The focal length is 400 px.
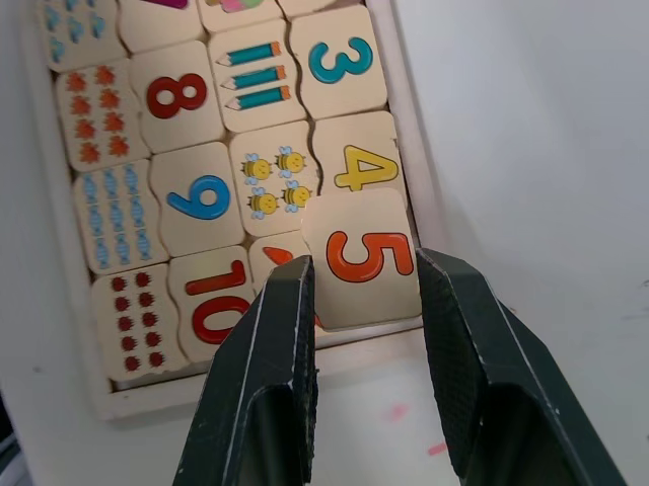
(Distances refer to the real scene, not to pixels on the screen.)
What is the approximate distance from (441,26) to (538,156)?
0.188 ft

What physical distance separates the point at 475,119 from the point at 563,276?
6.3 cm

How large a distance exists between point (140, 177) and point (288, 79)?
0.201ft

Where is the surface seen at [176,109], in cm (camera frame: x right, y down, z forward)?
(-5.1, -4.5, 13.7)

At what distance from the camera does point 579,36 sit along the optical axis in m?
0.14

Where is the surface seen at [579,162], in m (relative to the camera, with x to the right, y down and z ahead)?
(0.090, -0.028, 0.138)

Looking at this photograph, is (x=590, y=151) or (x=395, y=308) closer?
(x=395, y=308)

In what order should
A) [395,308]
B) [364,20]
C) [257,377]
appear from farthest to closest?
1. [364,20]
2. [395,308]
3. [257,377]

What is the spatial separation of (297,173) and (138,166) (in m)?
0.06

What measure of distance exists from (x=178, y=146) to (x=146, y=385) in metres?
0.08

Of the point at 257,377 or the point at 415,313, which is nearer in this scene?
the point at 257,377

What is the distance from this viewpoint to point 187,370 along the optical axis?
0.14 metres

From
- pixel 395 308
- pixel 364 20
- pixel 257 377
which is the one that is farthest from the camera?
pixel 364 20

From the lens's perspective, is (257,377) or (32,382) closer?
(257,377)

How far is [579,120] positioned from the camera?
13.9cm

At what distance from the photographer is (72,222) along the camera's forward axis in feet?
0.46

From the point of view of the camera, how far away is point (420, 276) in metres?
0.10

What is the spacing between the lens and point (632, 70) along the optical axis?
0.14 meters

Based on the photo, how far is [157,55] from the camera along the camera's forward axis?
0.14m

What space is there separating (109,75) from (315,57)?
0.239 ft

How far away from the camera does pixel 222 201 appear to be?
0.445 feet

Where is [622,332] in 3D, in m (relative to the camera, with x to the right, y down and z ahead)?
(0.104, 0.032, 0.137)

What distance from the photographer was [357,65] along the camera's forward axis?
13.5 centimetres
